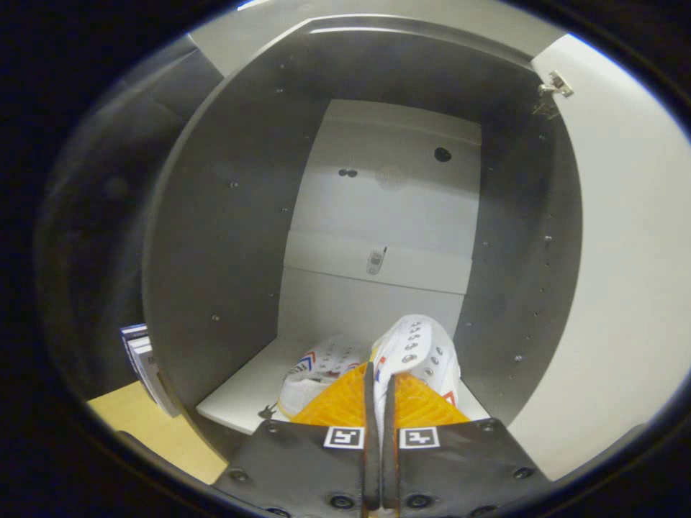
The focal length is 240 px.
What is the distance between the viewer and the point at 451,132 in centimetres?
40.2

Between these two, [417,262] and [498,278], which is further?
[417,262]

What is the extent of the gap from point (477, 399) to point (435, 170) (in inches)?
18.26

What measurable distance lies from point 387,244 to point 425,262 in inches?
3.04

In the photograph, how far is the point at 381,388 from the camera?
0.113 meters

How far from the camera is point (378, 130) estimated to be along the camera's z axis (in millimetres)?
416

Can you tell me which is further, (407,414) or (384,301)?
(384,301)

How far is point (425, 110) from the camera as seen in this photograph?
1.333 ft

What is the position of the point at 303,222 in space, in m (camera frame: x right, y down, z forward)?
(-0.078, -0.075, 0.422)

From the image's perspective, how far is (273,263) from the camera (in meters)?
0.377

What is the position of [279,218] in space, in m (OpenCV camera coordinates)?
(-0.109, -0.075, 0.370)

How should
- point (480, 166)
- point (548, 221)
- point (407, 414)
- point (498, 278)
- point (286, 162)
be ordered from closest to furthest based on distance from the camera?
point (407, 414), point (548, 221), point (498, 278), point (286, 162), point (480, 166)

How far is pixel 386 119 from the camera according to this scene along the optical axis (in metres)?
0.415

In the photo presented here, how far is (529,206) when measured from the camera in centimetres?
22.5

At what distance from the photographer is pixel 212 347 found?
21.6 centimetres

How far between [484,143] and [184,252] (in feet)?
1.807

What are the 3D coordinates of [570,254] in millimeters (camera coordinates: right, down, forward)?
(200, -8, 140)

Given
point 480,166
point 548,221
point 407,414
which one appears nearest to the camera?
point 407,414

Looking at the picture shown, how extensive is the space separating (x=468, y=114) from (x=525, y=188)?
0.283m

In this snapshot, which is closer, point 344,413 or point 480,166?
point 344,413

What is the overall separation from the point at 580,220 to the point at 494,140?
31.3 cm

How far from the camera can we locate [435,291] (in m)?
0.397

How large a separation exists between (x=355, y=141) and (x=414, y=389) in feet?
1.548
